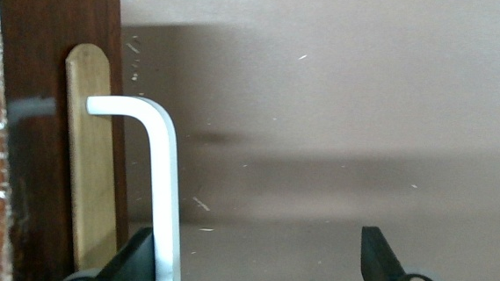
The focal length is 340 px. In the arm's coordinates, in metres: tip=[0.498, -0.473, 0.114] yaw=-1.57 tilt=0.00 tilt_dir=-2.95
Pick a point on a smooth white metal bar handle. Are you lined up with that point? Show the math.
Smooth white metal bar handle: pixel (147, 111)
Where the gripper would land: (271, 170)
Offset right in the picture ≈ -0.042 m
Offset up in the picture ≈ 0.065 m
Picture right, in the arm's axes = (cos(yaw), sin(yaw)) = (cos(-1.57), sin(-1.57)) = (0.001, -1.000)
Picture up, in the arm's axes = (-sin(yaw), cos(yaw)) = (1.000, 0.001)
Move = offset right * picture right + offset up * picture up = -0.042 * (0.001, -1.000) + 0.065 * (1.000, 0.001) = (0.065, 0.042) m
Target = tip + move = (0.498, -0.473) + (0.065, 0.042) = (0.563, -0.431) m
Distance to move = sqrt(0.065^2 + 0.042^2) = 0.077 m
Lined up (within 0.02 m)? 0.077 >= 0.02, so no
